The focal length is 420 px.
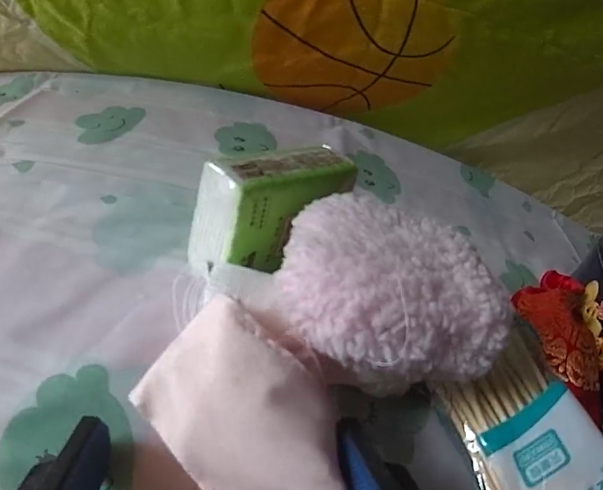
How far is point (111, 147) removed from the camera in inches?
9.31

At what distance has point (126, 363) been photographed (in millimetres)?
129

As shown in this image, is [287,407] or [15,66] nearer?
[287,407]

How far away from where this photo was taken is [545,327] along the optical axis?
17.5 cm

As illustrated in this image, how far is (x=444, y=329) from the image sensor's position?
0.105m

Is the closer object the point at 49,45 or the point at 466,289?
the point at 466,289

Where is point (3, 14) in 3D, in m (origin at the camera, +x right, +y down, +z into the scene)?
(-0.227, -0.210, 0.241)

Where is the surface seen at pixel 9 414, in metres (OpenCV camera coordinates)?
(-0.092, 0.052, 0.099)

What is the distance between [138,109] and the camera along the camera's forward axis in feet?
0.942

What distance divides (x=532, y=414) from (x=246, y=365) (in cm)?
9.7

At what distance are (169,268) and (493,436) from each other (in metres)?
0.141

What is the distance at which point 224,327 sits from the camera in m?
0.108

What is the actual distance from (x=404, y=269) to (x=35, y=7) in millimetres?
334

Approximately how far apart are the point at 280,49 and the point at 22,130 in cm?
19.6

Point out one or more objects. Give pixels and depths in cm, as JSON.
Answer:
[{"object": "red embroidered pouch", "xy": [563, 331], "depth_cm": 17.0}, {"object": "cotton-swab pack", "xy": [544, 454], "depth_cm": 10.4}, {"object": "green tissue pack", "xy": [265, 201], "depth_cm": 14.5}, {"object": "folded pale pink cloth", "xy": [265, 454], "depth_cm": 9.2}]

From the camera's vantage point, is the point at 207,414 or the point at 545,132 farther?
the point at 545,132

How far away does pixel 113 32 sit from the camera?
274mm

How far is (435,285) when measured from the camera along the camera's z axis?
113 millimetres
